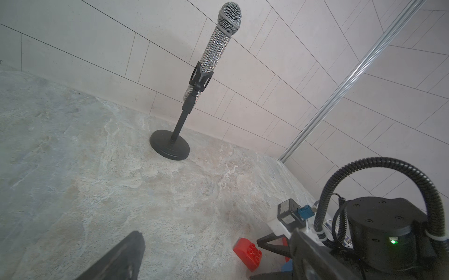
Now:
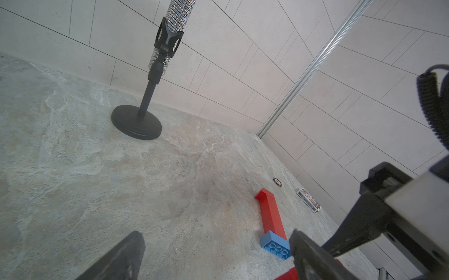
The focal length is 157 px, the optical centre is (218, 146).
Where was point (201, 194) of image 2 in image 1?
[222, 213]
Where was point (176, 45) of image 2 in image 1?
[207, 82]
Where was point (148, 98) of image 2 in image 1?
[181, 124]
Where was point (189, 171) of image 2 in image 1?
[212, 191]
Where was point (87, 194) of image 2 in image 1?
[129, 204]
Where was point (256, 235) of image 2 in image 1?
[277, 262]
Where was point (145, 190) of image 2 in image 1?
[174, 204]
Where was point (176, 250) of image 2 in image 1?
[198, 264]
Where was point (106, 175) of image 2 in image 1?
[144, 189]
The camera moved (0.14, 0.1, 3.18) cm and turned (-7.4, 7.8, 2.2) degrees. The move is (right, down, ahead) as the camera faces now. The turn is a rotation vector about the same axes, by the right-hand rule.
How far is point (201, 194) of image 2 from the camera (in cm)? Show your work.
Match in image 1: (222, 213)
Lens distortion: small
Corrected for the turn = (222, 213) rotated by (7.4, -7.8, -2.2) degrees = (203, 191)
Disparity in y = 191 - 194 = -3 px, too small to triangulate
Depth ≈ 32.0 cm
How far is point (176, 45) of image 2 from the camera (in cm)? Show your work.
Match in image 1: (207, 82)
Lens distortion: small, but non-square pixels can throw off triangulation
Depth ≈ 31.7 cm
